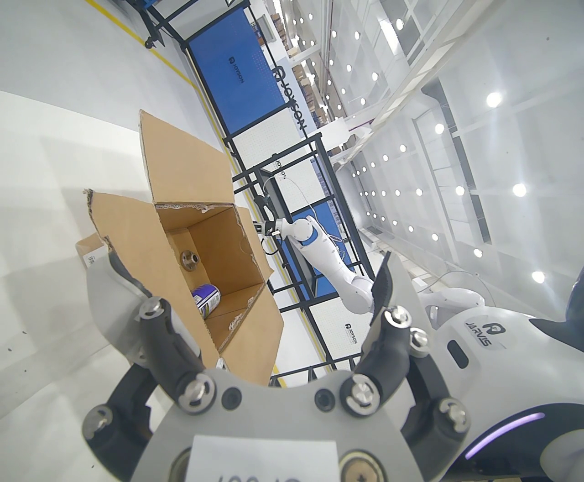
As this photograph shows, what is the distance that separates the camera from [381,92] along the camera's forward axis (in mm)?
4629

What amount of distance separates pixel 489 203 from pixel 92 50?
5.999 m

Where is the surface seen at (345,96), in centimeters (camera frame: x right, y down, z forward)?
(164.3, -367.2, 527.4)

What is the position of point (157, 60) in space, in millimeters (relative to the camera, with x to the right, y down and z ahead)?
(-1290, -1952, 2182)

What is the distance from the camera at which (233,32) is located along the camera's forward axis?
2868mm

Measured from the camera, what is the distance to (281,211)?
4.210 feet

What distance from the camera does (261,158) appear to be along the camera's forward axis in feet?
10.432

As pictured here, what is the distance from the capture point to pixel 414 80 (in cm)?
387.4

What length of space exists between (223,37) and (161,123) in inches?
150.02

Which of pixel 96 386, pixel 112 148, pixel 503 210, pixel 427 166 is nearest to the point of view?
pixel 96 386

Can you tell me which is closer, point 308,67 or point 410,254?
point 308,67

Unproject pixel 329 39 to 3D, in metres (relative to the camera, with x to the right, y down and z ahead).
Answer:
(1.127, -4.591, 4.632)

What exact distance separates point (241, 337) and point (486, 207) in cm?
558.2

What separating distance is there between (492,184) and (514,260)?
1.509 m

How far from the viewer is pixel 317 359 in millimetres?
3325

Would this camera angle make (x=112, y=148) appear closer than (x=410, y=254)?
Yes

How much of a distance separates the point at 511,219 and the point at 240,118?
5.126 m

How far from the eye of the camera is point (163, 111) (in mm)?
1952

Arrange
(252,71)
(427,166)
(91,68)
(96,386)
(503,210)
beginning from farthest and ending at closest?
1. (427,166)
2. (503,210)
3. (252,71)
4. (91,68)
5. (96,386)

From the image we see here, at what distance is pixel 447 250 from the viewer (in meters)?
5.226

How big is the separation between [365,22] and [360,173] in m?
3.187

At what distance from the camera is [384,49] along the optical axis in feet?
12.886

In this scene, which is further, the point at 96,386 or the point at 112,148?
the point at 112,148
